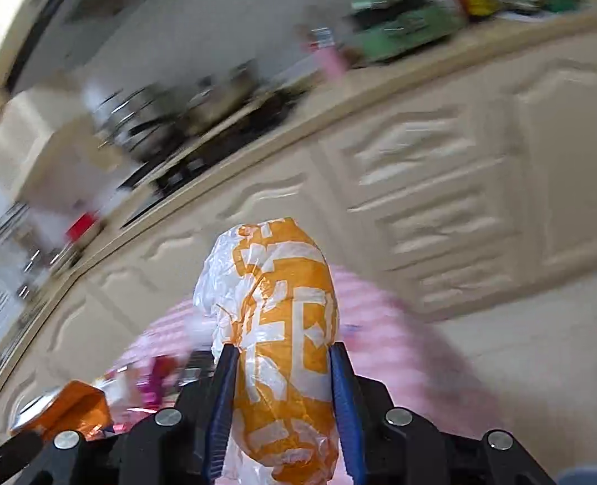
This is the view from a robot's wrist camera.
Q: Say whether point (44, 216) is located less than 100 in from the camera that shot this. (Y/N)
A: Y
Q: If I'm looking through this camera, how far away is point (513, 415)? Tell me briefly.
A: 27.3 in, roughly.
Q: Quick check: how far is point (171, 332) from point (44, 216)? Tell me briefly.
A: Just about 73.1 in.
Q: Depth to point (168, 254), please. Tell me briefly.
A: I'd say 43.5 in.
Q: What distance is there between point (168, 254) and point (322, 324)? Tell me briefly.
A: It's about 42.4 in.
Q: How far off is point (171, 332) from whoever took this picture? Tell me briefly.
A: It's 19.9 in away.
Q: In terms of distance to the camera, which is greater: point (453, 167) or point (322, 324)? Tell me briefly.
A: Point (453, 167) is the farther one.
